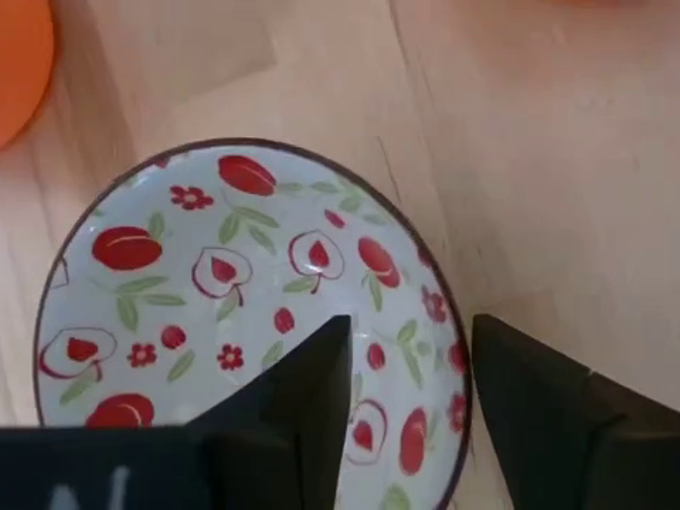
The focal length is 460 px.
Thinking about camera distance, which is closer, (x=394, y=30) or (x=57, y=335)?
(x=57, y=335)

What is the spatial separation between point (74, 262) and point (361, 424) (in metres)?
0.09

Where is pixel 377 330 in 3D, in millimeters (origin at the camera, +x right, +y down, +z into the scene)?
(11, 23, 136)

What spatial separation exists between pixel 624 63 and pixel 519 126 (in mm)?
37

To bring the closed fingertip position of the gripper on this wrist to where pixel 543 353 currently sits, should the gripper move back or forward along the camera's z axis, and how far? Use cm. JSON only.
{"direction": "back", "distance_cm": 3.0}

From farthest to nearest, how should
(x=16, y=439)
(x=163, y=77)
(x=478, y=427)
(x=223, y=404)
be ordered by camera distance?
(x=163, y=77) > (x=478, y=427) > (x=223, y=404) > (x=16, y=439)

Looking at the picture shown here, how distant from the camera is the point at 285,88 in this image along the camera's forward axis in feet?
0.56

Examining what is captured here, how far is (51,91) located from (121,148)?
0.138ft

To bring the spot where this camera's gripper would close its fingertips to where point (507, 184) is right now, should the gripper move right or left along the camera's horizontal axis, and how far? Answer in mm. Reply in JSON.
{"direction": "right", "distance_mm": 37}

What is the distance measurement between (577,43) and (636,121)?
0.103 feet

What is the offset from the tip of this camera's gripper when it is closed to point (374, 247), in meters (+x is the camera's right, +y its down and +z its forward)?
(-0.009, -0.022, 0.015)

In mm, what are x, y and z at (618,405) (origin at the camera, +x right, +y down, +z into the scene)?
(38, 21, 60)

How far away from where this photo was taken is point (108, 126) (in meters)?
0.19

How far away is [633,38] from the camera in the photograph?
0.14 m

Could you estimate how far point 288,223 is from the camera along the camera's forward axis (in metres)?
0.13

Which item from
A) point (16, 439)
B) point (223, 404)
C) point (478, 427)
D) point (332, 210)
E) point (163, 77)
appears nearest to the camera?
point (16, 439)

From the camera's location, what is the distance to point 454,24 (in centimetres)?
15.2

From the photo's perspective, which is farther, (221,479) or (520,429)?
(520,429)

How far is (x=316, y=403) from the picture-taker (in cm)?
6.8

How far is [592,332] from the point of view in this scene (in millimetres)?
141

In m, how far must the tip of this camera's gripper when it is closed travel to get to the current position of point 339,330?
0.02

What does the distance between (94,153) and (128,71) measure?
3.6cm

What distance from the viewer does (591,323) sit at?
141 millimetres

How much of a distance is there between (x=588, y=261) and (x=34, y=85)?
0.22 metres

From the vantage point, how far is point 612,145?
0.455 ft

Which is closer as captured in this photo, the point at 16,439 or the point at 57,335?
the point at 16,439

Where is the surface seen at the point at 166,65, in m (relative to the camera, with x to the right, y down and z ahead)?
(-0.067, -0.073, 0.183)
